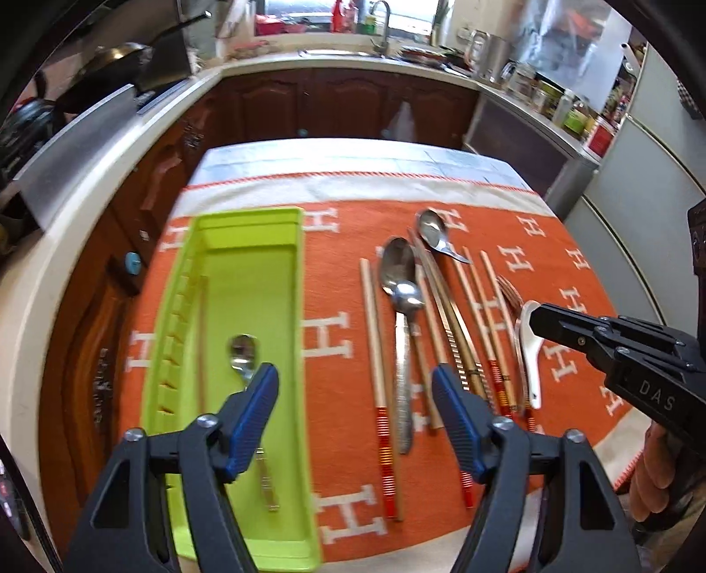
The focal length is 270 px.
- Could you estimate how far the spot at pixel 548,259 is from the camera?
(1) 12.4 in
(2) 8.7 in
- (1)
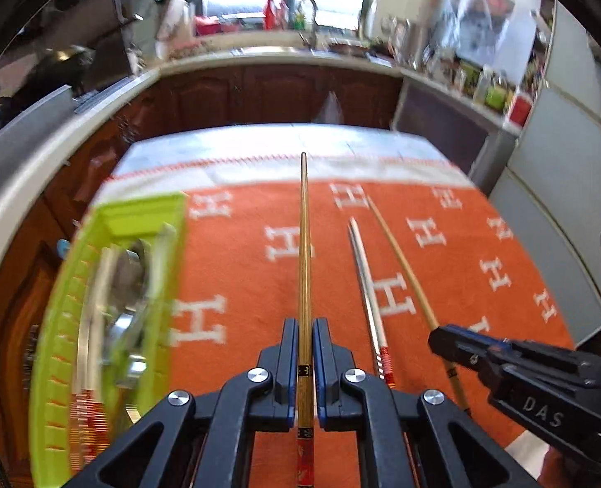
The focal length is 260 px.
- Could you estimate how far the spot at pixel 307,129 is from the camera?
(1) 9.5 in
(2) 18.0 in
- (2)
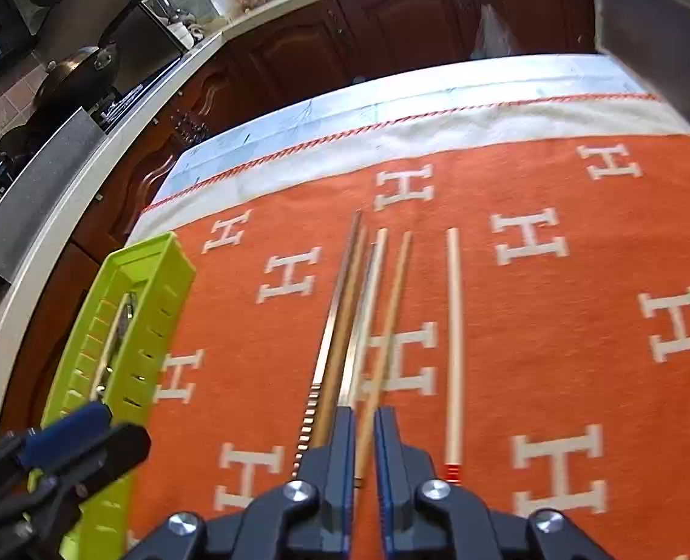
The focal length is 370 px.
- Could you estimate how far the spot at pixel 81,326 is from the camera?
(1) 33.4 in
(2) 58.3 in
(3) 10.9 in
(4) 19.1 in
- (3)
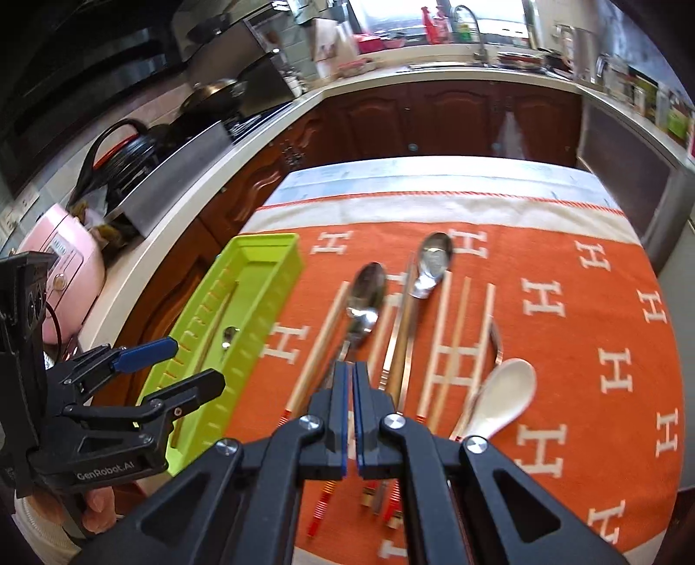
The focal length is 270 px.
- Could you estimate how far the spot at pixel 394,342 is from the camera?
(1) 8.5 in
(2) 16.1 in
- (1)
